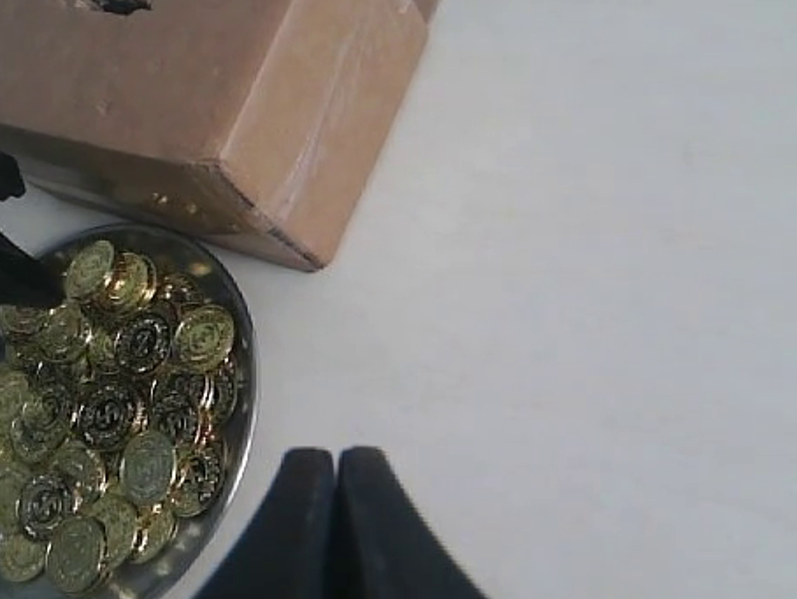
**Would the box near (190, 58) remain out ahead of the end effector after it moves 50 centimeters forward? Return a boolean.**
False

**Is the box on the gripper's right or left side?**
Left.

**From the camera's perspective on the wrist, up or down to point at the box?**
Up.

